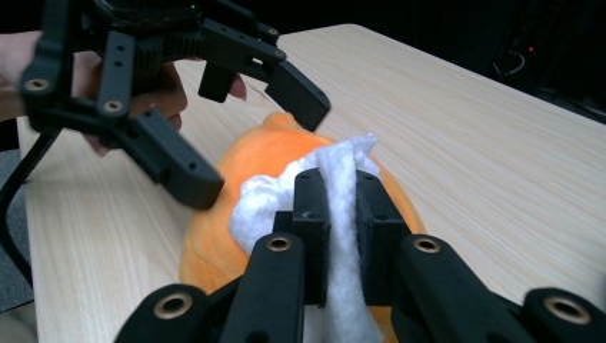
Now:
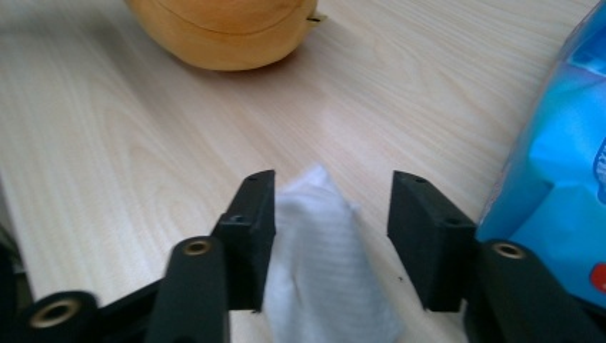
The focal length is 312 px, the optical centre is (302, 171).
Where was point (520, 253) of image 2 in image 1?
on the gripper
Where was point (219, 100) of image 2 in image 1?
hidden
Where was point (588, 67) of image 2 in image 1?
out of view
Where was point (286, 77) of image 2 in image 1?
hidden
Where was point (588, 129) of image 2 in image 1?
out of view
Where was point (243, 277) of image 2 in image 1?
on the gripper
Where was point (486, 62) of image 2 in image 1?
[537, 283]
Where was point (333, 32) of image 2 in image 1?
hidden
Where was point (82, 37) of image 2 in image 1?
[144, 202]
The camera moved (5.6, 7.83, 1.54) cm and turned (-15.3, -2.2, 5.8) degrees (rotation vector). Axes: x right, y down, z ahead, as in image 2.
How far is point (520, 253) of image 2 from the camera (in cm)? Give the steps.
In image 1: it moves with the camera, so can't triangulate
Depth ≈ 6.4 cm
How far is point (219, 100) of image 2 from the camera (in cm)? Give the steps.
In image 1: hidden, so can't triangulate
Depth ≈ 20.4 cm
